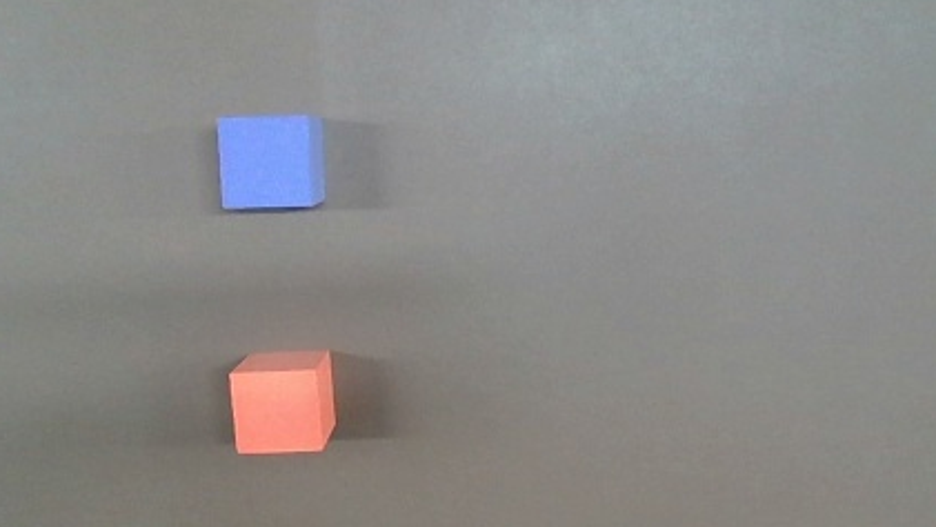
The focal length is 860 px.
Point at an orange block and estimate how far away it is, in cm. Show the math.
Pixel: (283, 396)
Opposite edges: (232, 402), (332, 402)
Apparent size = 332 − 232 = 100 px
Real size ≈ 7.0 cm
Distance from the camera = focal length × real size ÷ apparent size = 860 × 7.0 ÷ 100 = 60.2 cm
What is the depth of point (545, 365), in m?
0.659
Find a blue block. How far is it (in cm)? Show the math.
Pixel: (274, 156)
Opposite edges: (271, 116), (271, 207)
Apparent size = 207 − 116 = 91 px
Real size ≈ 5.9 cm
Distance from the camera = focal length × real size ÷ apparent size = 860 × 5.9 ÷ 91 = 55.8 cm
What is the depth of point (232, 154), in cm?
56.6
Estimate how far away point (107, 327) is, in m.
0.654
